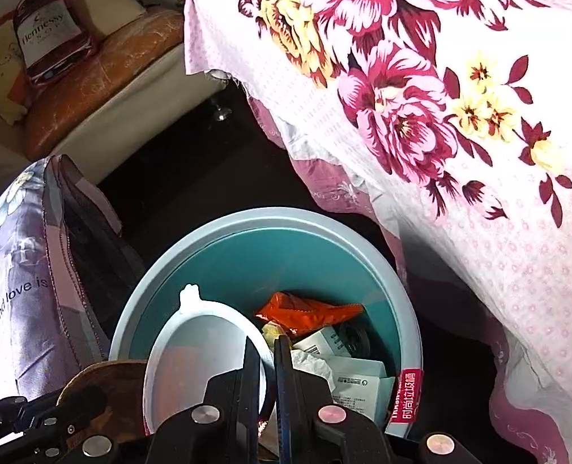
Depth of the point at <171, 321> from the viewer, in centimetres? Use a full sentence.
The z-distance from the camera to the point at <171, 321> is 11.9 centimetres.
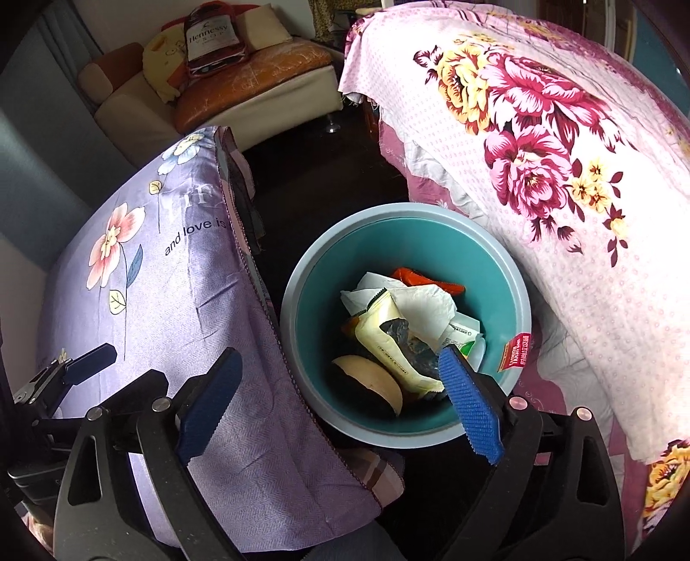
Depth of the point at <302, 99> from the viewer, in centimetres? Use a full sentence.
The z-distance from the camera to the point at <302, 99> is 84.3 centimetres.
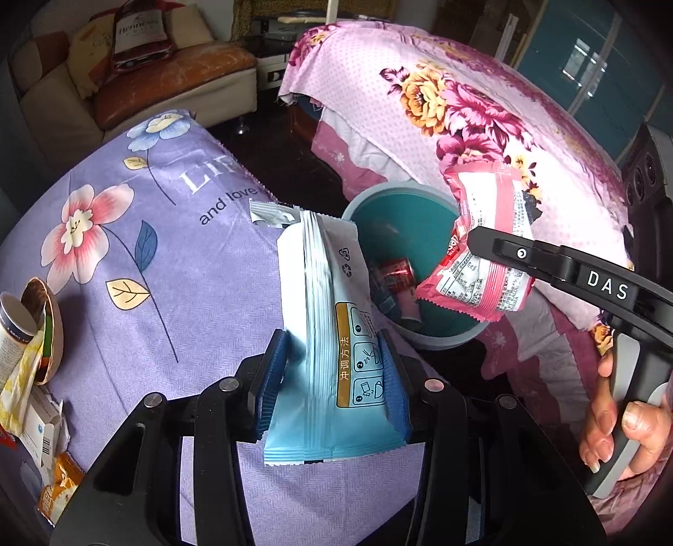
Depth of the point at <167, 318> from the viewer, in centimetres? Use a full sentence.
The z-distance from the camera to the point at <167, 318> is 17.7 centimetres.
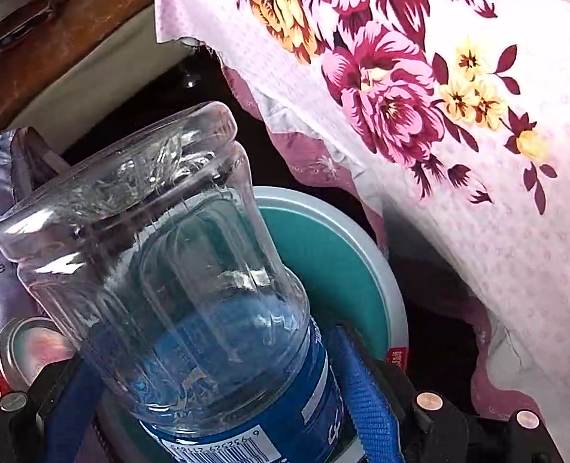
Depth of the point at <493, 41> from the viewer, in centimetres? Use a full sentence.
The z-distance from the camera to the point at <493, 41> is 15.1 centimetres.
